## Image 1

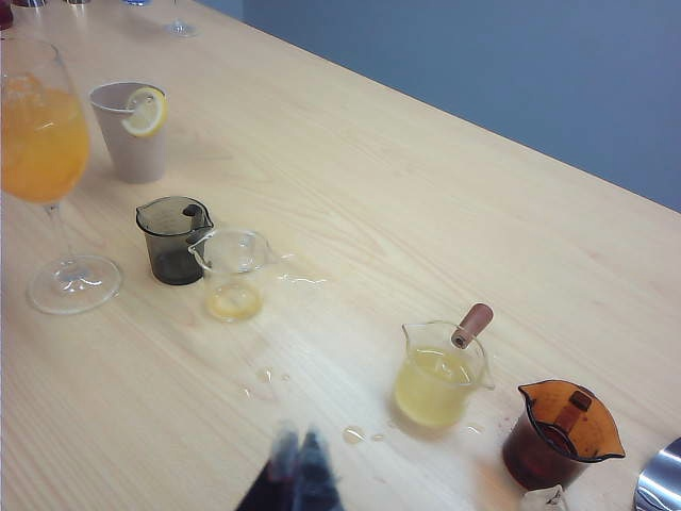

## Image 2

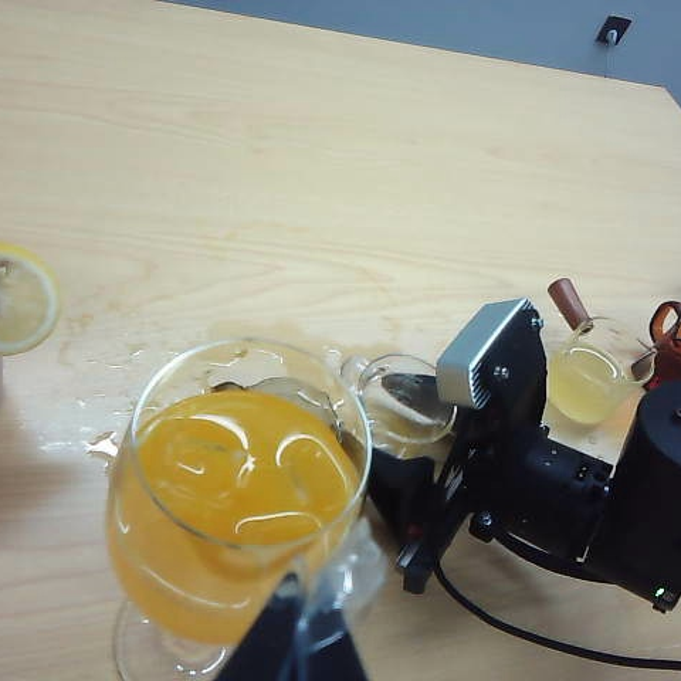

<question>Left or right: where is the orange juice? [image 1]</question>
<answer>Left.</answer>
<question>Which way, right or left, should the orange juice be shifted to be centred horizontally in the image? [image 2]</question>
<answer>Right.</answer>
